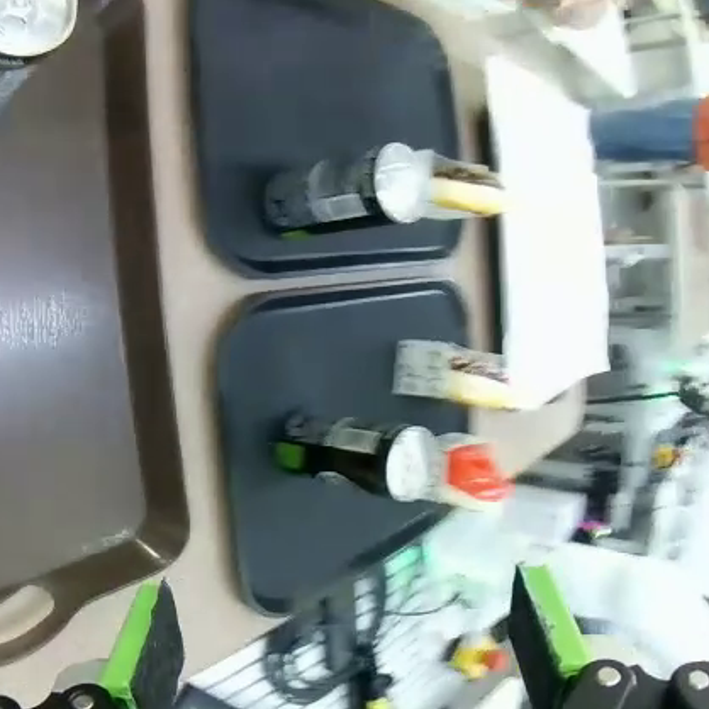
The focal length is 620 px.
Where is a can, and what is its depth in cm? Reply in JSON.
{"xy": [375, 190], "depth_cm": 36.1}
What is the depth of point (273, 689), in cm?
72.7
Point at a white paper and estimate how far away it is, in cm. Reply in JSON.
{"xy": [553, 228], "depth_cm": 71.7}
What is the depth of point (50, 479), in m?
0.348
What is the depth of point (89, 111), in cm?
33.6
